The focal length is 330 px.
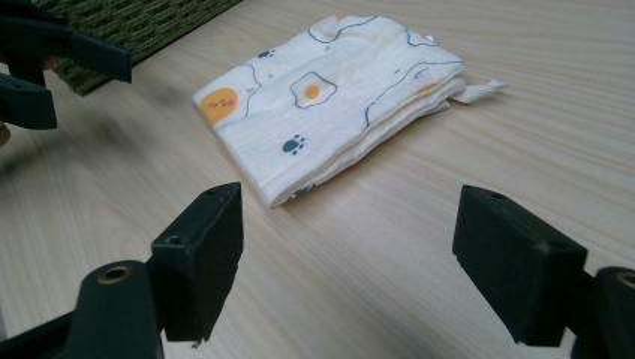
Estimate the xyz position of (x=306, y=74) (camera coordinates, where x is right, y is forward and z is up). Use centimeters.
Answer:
(-0.7, 22.4, 7.3)

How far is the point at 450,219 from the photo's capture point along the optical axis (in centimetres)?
16.2

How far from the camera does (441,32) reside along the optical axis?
10.18 inches

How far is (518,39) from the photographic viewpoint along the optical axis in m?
0.232

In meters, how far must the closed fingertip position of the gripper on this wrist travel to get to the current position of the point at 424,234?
0.068

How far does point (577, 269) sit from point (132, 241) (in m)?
0.213

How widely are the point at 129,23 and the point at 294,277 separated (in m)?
0.311

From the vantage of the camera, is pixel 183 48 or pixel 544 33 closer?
pixel 544 33

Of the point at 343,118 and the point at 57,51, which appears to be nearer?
the point at 343,118

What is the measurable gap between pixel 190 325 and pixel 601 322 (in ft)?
0.251

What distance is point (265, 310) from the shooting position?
0.507 feet

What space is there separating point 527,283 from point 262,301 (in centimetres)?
12.0

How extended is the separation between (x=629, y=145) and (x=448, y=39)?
138 millimetres

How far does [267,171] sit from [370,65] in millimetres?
108

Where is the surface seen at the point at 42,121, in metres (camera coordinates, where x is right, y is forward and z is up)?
(-0.146, 0.172, 0.031)

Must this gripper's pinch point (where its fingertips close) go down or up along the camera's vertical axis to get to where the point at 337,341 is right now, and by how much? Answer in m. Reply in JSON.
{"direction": "down", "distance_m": 0.063}

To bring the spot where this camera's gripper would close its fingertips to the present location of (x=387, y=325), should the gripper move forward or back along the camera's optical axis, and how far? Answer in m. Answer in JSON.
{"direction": "forward", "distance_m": 0.027}

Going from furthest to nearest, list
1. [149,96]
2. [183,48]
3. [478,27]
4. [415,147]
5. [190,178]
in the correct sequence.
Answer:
[183,48] > [149,96] > [478,27] > [190,178] > [415,147]

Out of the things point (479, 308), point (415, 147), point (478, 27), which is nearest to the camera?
point (479, 308)

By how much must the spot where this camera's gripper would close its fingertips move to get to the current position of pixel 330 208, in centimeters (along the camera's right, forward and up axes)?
(-0.1, 6.9, -1.0)

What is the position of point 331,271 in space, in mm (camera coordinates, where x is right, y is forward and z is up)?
(7, 159, -45)

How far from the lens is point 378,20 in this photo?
0.760 feet

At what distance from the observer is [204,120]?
0.256 metres

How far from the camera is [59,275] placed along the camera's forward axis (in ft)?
0.639

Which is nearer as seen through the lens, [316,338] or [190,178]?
[316,338]

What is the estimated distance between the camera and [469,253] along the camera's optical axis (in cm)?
9.2

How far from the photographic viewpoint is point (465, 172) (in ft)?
0.576
